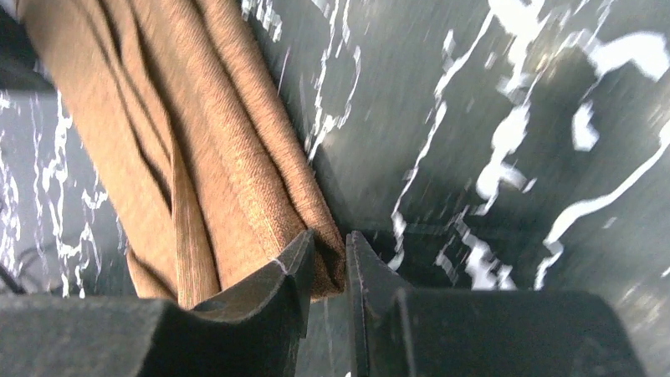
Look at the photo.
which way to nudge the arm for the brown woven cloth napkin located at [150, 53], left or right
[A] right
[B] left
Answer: [B] left
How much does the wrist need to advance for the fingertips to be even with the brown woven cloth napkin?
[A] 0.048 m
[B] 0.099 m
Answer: [B] 0.099 m
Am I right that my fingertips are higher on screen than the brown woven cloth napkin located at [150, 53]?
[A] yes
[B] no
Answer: [B] no
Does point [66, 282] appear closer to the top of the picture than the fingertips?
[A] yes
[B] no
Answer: [B] no
